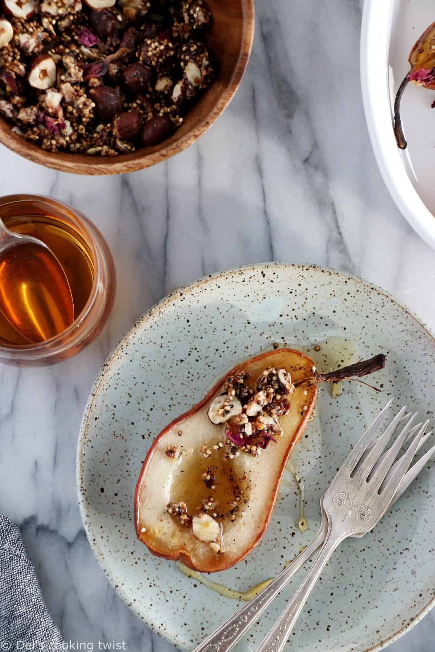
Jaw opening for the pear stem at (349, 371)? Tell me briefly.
It's about 0.6 cm across.
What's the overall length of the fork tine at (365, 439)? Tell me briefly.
It's 4.0 cm long.
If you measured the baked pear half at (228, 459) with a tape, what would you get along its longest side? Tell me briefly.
Probably 11.1 cm.
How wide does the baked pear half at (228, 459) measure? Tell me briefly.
Around 5.7 cm, I'd say.
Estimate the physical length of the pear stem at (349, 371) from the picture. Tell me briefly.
Probably 4.2 cm.
